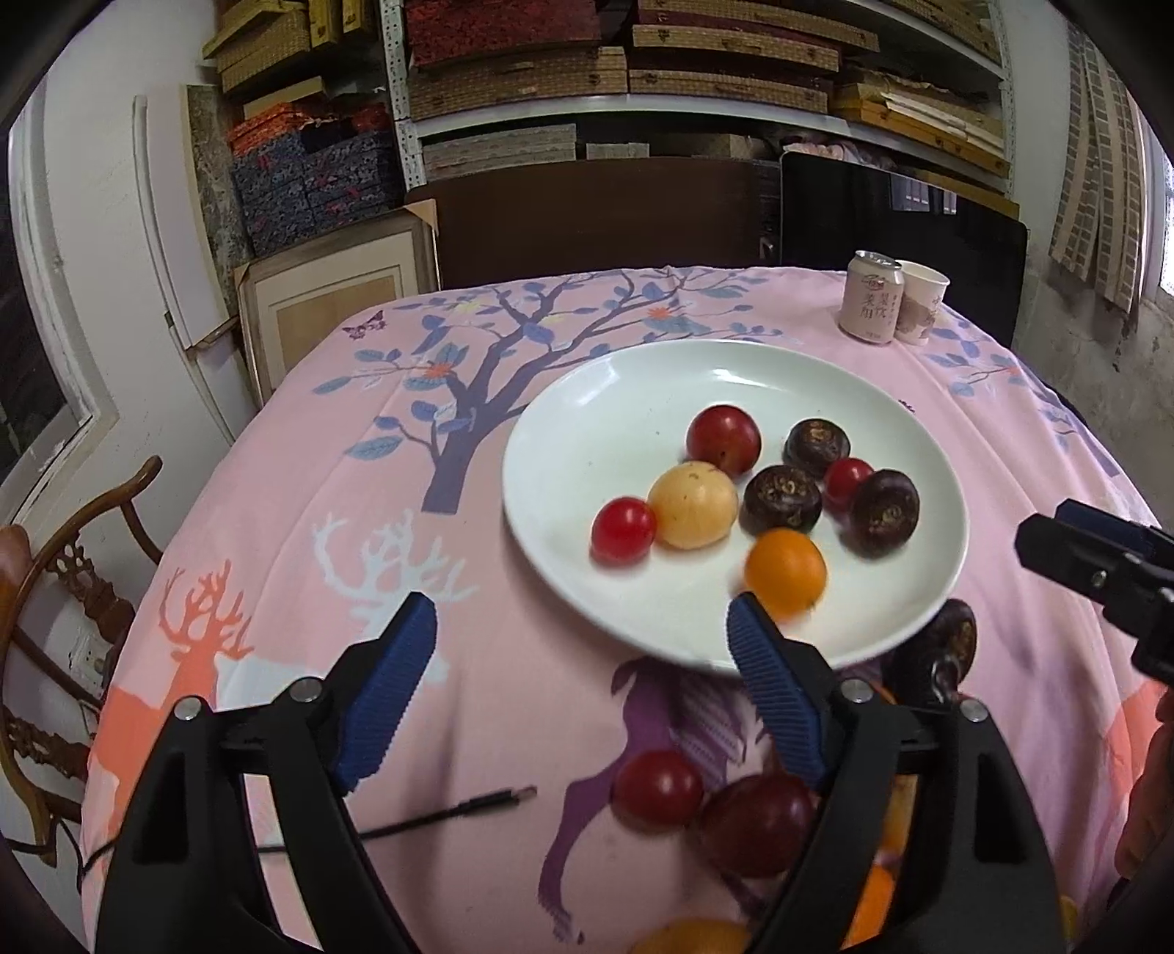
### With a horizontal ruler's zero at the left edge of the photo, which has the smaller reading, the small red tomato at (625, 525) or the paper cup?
the small red tomato

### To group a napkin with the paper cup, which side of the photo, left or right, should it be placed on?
right

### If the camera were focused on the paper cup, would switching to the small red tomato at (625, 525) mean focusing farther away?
no

